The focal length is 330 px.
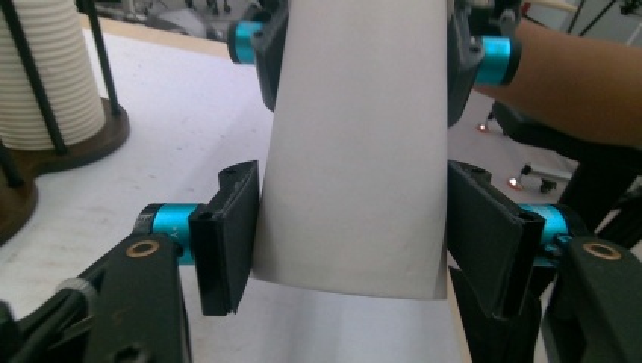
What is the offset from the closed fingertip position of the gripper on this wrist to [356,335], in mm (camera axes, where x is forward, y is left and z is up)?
(73, -11, -80)

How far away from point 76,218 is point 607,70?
1.434ft

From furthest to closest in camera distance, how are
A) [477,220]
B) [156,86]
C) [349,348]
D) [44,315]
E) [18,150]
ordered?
[156,86], [18,150], [349,348], [477,220], [44,315]

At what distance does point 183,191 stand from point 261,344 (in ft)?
0.430

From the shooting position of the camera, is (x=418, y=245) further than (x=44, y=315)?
Yes

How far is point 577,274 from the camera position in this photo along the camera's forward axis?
63 millimetres

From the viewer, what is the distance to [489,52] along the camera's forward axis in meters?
0.127

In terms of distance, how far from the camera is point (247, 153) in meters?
0.301

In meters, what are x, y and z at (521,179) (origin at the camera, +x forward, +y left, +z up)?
(1.709, -1.048, 0.012)

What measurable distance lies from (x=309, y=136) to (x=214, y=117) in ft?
0.893

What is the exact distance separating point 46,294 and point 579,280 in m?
0.228

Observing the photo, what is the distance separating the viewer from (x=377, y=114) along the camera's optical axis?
93 millimetres

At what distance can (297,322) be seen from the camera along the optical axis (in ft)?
0.610

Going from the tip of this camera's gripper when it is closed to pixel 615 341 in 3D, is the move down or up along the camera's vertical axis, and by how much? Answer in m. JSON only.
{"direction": "down", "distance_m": 0.017}

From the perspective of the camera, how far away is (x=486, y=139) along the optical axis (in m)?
2.031

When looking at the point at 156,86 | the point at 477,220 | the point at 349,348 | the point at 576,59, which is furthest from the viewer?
the point at 156,86

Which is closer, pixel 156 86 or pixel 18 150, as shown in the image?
pixel 18 150

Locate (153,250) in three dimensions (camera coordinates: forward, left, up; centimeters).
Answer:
(6.9, 3.5, -1.5)

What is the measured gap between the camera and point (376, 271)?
86 millimetres

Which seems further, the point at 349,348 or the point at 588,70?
the point at 588,70

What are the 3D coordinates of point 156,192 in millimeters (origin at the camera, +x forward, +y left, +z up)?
(243, 122, -8)

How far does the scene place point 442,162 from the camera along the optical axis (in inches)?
3.70

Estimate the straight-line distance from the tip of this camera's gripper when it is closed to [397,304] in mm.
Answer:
123

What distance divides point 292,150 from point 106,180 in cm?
21.2

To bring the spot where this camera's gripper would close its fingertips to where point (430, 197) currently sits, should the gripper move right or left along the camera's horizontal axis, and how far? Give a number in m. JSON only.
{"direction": "right", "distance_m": 0.021}

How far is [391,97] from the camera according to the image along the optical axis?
0.094m

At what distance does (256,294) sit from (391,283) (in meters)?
0.129
